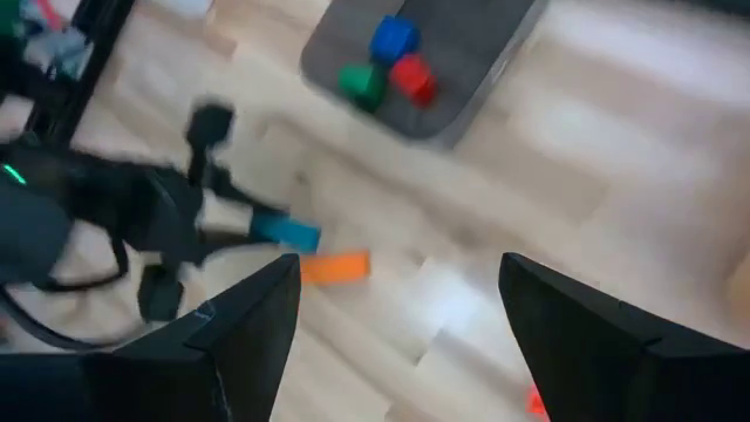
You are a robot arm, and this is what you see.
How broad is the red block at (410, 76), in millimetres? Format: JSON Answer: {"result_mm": 30}
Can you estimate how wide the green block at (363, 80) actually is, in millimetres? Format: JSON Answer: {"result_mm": 45}
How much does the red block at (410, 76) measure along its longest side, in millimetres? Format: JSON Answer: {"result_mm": 46}
